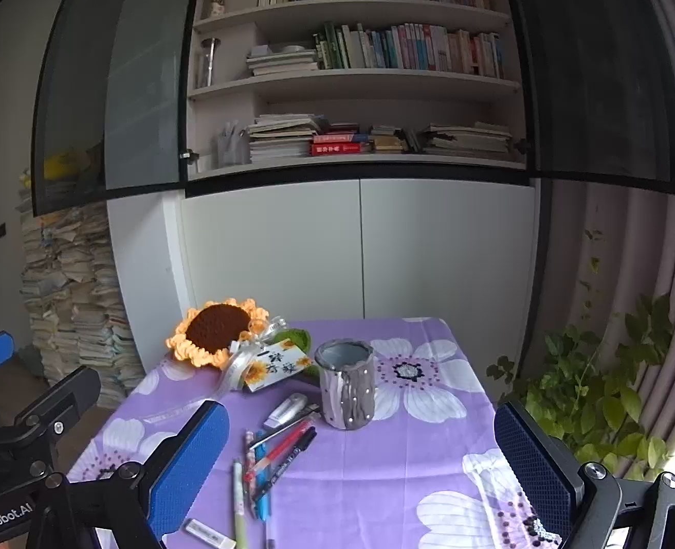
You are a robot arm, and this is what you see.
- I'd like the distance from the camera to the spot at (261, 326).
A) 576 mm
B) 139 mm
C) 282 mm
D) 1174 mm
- A) 576 mm
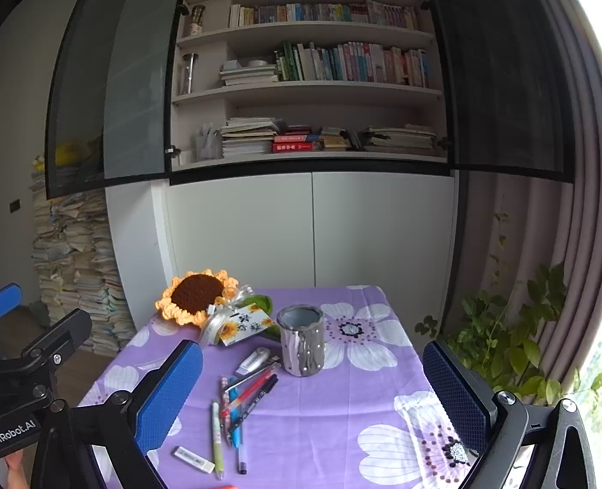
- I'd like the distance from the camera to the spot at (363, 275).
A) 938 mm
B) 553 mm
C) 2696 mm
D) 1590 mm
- A) 938 mm
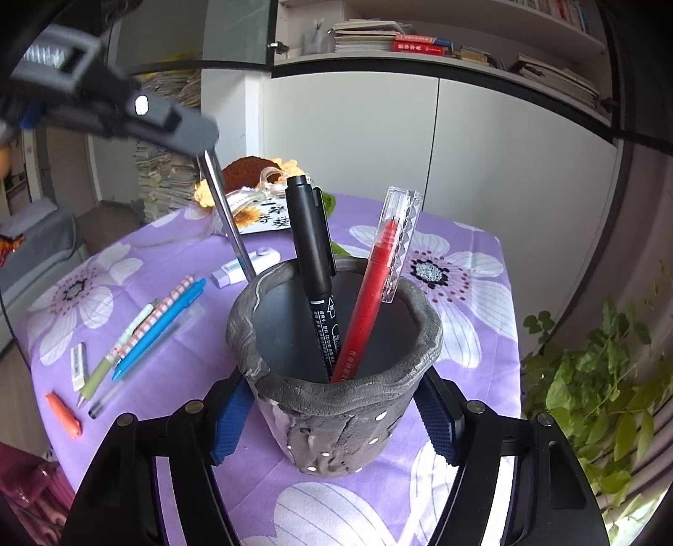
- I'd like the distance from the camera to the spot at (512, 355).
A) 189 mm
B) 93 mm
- A) 189 mm
